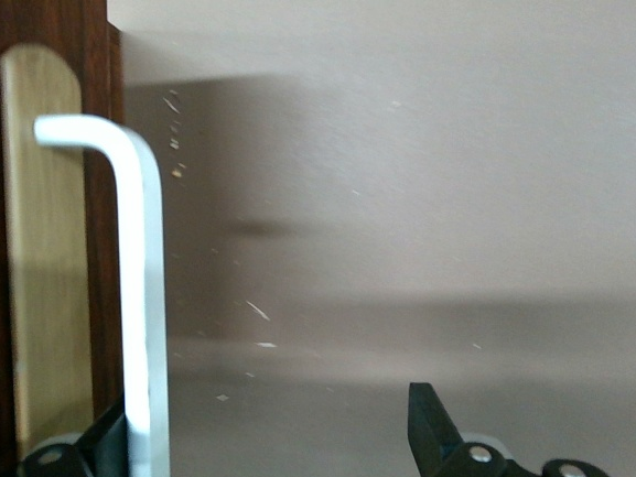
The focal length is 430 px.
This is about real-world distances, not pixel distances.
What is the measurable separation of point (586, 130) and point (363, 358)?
18.1 cm

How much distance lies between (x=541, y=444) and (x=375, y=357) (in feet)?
0.351

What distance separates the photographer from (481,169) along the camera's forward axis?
24.4 cm

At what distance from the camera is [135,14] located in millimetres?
270

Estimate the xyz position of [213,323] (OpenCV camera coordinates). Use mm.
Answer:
(-68, 55, 275)

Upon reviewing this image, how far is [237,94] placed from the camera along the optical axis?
0.863ft

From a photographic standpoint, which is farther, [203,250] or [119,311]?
[203,250]

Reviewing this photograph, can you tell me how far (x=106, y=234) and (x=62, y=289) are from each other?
2.6 cm

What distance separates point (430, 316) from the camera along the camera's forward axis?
0.833 ft

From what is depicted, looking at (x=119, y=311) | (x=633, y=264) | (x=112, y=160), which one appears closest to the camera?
(x=112, y=160)

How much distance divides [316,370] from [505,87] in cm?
20.0

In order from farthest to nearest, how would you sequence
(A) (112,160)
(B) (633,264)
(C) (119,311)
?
(B) (633,264), (C) (119,311), (A) (112,160)

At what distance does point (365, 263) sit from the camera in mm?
258

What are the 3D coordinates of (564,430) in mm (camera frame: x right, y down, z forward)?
(142, 110, 246)

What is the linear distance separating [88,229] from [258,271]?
0.131 metres

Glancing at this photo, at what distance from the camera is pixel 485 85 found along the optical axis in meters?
0.241

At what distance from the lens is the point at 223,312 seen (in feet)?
0.898

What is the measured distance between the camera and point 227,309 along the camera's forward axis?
27.3 cm

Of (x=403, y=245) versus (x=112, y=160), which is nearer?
(x=112, y=160)

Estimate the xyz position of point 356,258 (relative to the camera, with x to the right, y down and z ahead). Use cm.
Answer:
(2.3, 1.2, 25.8)

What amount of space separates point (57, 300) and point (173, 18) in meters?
0.207

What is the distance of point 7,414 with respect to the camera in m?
0.123

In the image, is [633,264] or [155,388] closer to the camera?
[155,388]
